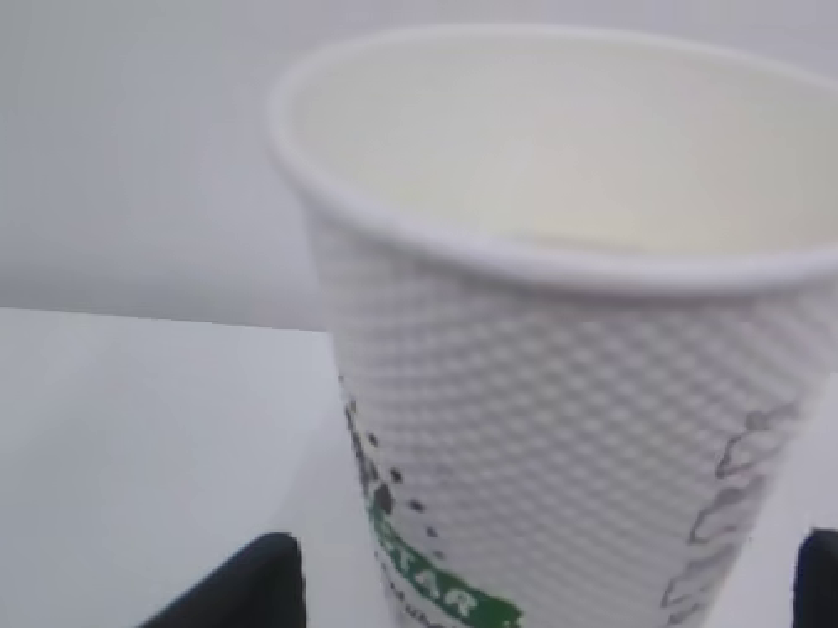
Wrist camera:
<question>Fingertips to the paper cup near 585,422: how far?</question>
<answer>45 mm.</answer>
